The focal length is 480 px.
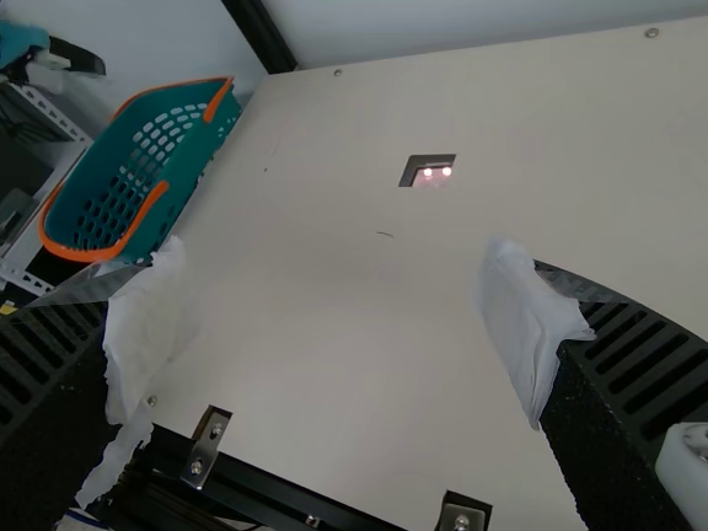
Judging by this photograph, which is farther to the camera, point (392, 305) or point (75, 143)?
point (75, 143)

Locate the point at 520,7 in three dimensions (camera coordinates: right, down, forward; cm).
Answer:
(22.4, -34.6, 64.4)

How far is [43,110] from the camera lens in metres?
1.18

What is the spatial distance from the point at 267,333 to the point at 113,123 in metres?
0.59

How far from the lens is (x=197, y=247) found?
0.70 metres

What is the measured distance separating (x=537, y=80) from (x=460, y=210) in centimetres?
20.5

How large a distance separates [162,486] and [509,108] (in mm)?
590

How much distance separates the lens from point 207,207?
0.74 m

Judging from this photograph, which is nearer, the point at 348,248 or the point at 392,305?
the point at 392,305

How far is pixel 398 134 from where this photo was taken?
2.104 feet

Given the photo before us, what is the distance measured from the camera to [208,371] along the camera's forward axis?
1.860 ft

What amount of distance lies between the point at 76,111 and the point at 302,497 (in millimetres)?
1303

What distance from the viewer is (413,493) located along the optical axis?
40.1 cm

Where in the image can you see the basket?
(144,178)

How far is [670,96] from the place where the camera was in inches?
19.52

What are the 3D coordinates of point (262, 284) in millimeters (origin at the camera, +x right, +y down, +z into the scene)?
(-114, 24, 603)

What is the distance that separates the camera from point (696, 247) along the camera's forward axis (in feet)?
1.34

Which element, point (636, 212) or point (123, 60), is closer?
point (636, 212)
